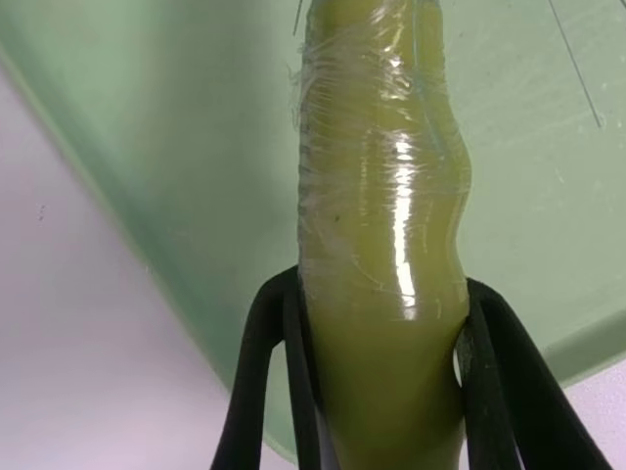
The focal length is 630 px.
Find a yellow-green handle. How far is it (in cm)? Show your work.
Location: (383, 160)
Endpoints: (304, 292), (466, 296)
Apparent size = √((466 − 304)² + (296 − 292)²) = 162 px
Real size ≈ 3.0 cm
Depth = focal length × real size ÷ apparent size = 630 × 3.0 ÷ 162 = 11.7 cm
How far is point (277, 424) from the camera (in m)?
0.204
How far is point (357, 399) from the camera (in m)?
0.118
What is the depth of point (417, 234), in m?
0.112
